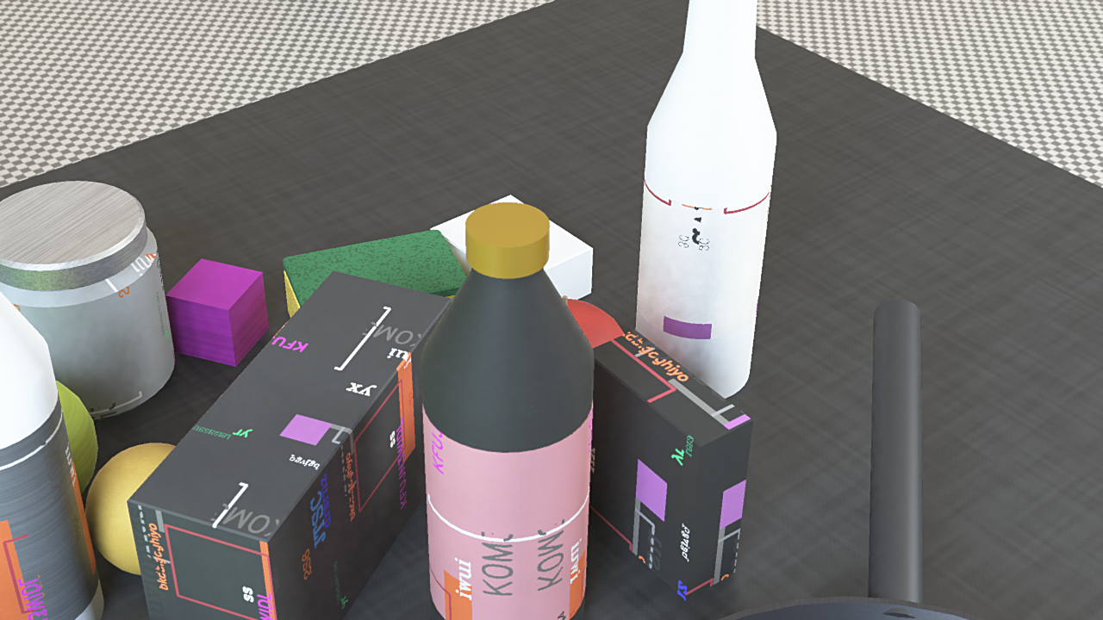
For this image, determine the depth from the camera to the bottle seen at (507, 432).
55.4 cm.

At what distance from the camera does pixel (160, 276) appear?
74.7 cm.

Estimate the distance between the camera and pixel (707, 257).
71.7 cm.

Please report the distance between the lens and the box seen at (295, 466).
59.1 cm.

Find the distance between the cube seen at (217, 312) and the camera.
76.9 cm.

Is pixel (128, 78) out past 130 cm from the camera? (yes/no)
Yes.

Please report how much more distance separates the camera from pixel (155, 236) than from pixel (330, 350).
23.3 cm.

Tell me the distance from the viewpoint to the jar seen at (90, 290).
70.5 cm.

